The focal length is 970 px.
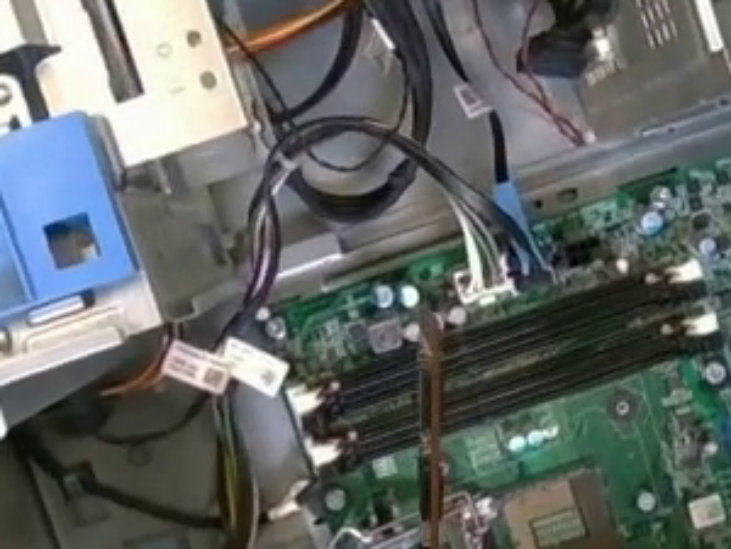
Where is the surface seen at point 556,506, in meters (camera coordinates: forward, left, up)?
(0.376, -0.075, -0.091)

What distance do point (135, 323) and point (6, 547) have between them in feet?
0.488

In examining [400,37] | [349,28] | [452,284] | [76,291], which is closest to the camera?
[76,291]

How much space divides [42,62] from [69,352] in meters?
0.068

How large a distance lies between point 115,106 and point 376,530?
206 millimetres

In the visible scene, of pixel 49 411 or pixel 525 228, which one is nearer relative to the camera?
pixel 525 228

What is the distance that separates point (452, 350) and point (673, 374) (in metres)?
0.089

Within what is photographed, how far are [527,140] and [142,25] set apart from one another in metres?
0.192

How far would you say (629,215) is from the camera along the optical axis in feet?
1.218

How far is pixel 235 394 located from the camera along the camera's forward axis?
373 mm

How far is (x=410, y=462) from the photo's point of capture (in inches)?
14.82

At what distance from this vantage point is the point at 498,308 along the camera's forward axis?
1.219ft

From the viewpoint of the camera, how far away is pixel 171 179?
316mm

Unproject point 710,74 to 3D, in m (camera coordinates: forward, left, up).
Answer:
(0.253, -0.090, 0.052)

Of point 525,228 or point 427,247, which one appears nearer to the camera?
point 525,228

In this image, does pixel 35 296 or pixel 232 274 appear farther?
pixel 232 274

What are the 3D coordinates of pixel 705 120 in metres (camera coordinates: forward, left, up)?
(0.377, -0.133, 0.060)

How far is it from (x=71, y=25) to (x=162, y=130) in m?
0.032

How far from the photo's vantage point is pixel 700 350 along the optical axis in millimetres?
359

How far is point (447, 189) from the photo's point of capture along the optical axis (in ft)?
1.034

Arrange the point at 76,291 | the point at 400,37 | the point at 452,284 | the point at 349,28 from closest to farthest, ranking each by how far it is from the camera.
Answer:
1. the point at 76,291
2. the point at 400,37
3. the point at 349,28
4. the point at 452,284

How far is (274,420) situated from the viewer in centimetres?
37.8

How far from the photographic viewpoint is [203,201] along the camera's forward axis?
0.352 m
